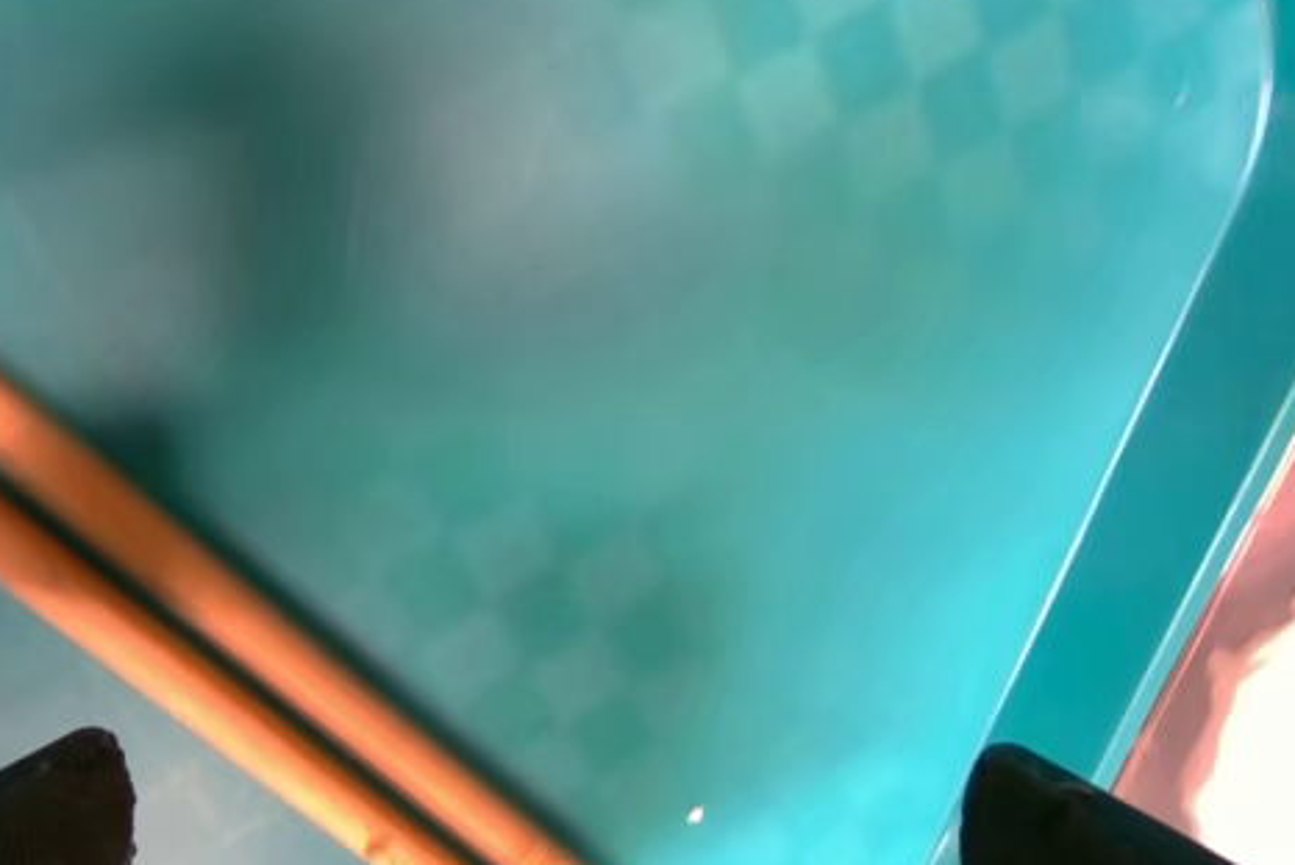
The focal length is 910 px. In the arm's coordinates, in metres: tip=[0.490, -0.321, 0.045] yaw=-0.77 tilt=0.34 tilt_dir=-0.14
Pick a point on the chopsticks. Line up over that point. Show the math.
Chopsticks: pixel (51, 571)
Going straight down, the gripper lands at: (465, 617)
Error right in the image: about -0.055 m
Error up in the image: about 0.012 m
Image right, in the arm's axes = (cos(yaw), sin(yaw)) = (cos(-0.77), sin(-0.77)) = (0.718, -0.696)
Image up, in the arm's axes = (-sin(yaw), cos(yaw)) = (0.696, 0.718)
Move = error right * image right + error up * image up = -0.055 * (0.718, -0.696) + 0.012 * (0.696, 0.718) = (-0.031, 0.047) m
Target = tip + move = (0.490, -0.321) + (-0.031, 0.047) = (0.459, -0.274) m
Distance to move = sqrt((-0.031)^2 + 0.047^2) = 0.056 m
Lined up before moving (within 0.02 m)? 0.056 >= 0.02, so no
